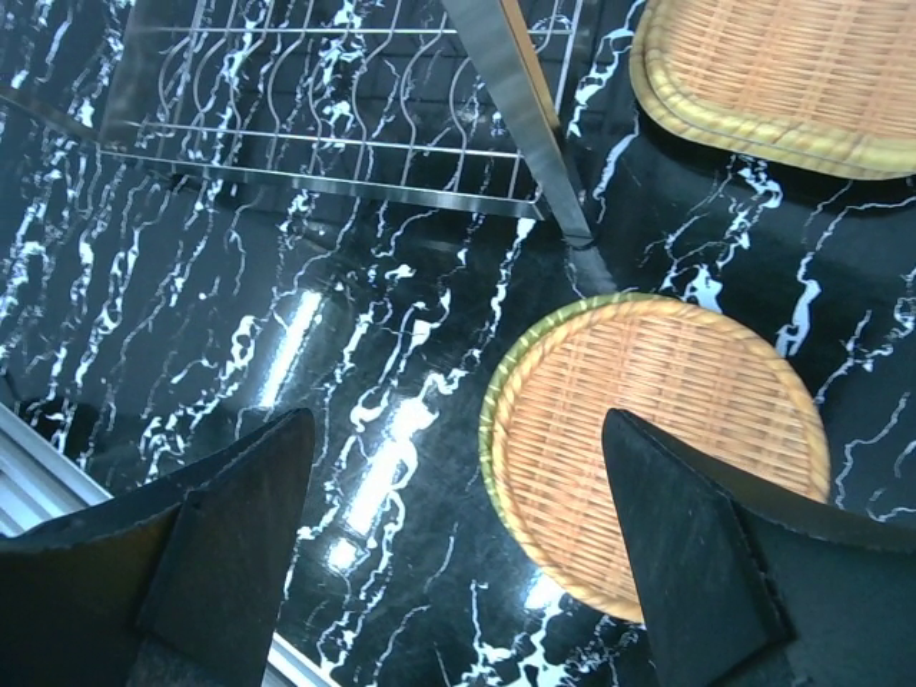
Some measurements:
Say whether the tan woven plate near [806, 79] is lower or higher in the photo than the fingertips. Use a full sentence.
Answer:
The tan woven plate near [806, 79] is higher in the photo.
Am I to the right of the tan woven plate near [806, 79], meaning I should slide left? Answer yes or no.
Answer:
no
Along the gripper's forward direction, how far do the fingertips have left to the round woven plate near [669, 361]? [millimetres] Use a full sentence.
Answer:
For the fingertips to be even with the round woven plate near [669, 361], the arm must advance 123 mm.
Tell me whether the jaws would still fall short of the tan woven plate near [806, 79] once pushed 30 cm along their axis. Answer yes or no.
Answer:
no
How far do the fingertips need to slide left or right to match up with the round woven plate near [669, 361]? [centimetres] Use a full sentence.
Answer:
To line the gripper up with the round woven plate near [669, 361], it needs to move 12.2 cm to the right.
